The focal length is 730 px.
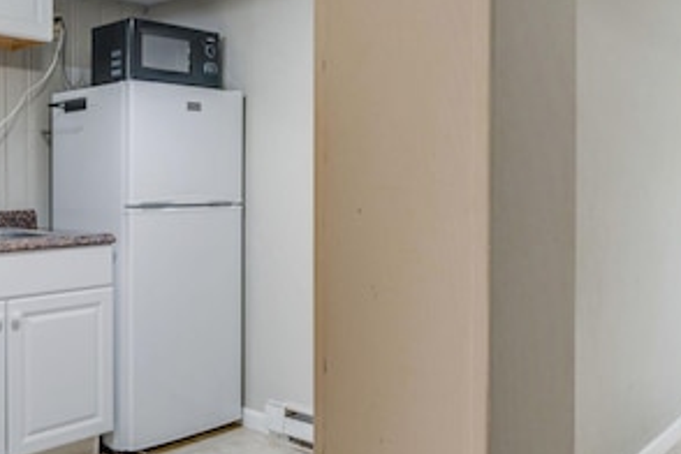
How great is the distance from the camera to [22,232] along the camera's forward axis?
3222 mm

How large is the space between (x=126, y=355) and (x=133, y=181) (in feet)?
2.50

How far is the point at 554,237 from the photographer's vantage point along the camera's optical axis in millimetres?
777

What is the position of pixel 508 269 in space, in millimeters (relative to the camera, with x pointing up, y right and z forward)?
(-36, 143, 675)

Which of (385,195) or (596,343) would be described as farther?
(596,343)

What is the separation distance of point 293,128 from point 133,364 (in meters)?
1.29

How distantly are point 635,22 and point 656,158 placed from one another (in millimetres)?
589

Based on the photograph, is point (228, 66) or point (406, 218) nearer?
point (406, 218)

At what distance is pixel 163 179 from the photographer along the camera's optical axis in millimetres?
3194

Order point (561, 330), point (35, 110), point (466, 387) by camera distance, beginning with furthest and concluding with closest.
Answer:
point (35, 110), point (561, 330), point (466, 387)

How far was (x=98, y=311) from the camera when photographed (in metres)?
3.07

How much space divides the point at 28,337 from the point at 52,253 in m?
0.34

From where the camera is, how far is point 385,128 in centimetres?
68

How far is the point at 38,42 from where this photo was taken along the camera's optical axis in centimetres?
308

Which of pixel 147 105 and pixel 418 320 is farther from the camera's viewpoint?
pixel 147 105

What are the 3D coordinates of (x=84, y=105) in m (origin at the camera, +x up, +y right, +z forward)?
(0.57, -1.19, 3.24)

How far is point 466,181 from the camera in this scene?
2.12ft

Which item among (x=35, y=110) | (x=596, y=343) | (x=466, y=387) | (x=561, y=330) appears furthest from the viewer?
(x=35, y=110)

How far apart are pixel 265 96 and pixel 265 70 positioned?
123 mm

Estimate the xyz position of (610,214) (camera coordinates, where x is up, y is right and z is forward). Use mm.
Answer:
(55, 969, 2871)

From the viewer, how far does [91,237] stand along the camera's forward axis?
303 centimetres

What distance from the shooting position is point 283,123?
3.44m

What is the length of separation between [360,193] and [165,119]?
8.69ft
